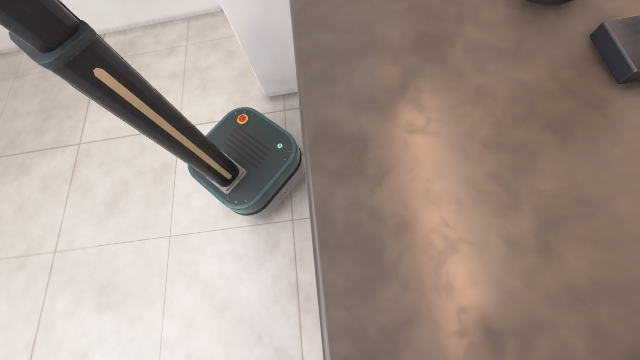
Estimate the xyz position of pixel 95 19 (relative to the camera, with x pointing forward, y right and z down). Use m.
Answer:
(1.738, -1.449, -1.036)

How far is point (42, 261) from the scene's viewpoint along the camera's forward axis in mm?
1323

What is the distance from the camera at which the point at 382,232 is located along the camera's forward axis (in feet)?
0.988

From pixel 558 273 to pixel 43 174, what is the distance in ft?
7.100

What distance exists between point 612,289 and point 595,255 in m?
0.032

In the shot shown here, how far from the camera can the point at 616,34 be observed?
322mm

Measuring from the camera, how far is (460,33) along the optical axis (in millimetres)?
379

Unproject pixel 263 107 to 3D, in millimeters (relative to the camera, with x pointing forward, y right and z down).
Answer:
(1473, -309, -397)

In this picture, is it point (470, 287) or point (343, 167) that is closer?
point (470, 287)

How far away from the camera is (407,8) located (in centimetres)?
40.6

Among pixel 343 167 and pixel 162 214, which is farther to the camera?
pixel 162 214

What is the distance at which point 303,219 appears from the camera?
4.061 feet

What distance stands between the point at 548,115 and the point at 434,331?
0.285 meters

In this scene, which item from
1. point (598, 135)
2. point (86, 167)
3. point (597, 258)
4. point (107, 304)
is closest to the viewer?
point (597, 258)

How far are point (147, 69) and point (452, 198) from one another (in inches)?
77.39

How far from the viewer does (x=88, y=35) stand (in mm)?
451

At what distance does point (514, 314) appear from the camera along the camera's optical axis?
0.261m

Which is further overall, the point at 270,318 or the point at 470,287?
the point at 270,318

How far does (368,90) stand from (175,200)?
128.0cm

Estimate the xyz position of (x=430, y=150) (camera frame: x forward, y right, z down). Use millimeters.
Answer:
(327, 134, -36)

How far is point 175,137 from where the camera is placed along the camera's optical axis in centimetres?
71.4

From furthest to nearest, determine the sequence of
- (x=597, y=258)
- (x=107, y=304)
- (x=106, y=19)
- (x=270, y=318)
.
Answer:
(x=106, y=19) → (x=107, y=304) → (x=270, y=318) → (x=597, y=258)

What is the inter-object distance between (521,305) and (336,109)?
0.296 meters
